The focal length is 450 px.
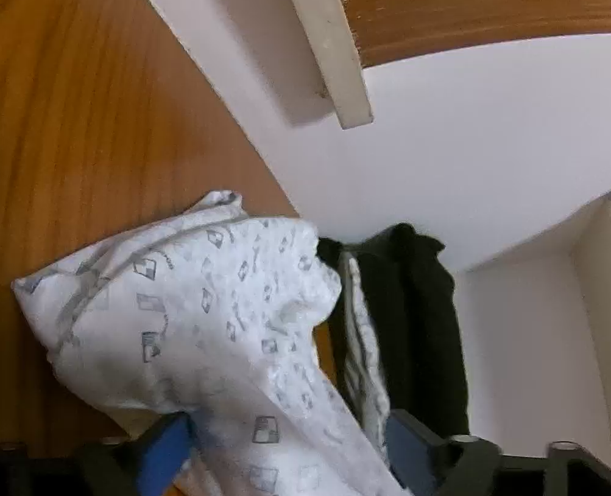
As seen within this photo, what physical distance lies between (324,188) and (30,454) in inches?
17.86

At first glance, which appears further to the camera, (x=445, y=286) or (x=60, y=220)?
(x=445, y=286)

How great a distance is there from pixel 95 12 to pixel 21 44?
0.227ft

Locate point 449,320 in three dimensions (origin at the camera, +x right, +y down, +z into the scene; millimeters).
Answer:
(221, 107, 675)

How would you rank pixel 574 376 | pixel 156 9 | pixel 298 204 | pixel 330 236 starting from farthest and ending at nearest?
1. pixel 574 376
2. pixel 330 236
3. pixel 298 204
4. pixel 156 9

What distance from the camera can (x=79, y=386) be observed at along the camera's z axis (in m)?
0.133

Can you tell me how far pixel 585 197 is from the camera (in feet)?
2.071

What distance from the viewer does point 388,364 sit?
0.589 meters

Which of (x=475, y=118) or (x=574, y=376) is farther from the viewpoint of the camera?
(x=574, y=376)

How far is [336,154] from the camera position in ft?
1.558

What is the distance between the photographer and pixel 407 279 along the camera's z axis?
24.54 inches

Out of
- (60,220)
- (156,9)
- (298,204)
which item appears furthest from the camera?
(298,204)

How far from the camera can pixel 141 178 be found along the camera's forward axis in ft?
0.739

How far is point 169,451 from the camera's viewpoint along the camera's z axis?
0.112 meters

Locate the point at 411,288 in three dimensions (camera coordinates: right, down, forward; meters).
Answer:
(0.145, 0.053, 0.616)

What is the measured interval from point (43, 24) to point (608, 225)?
2.565ft

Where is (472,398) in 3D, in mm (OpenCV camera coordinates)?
(325, 282, 812)

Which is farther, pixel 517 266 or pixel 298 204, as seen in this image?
pixel 517 266

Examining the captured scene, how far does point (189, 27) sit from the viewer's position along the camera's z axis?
0.294 metres

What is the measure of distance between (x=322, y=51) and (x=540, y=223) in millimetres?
579

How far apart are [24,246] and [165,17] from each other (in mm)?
215

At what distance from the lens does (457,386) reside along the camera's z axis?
59.2 centimetres

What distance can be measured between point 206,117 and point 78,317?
22.6cm
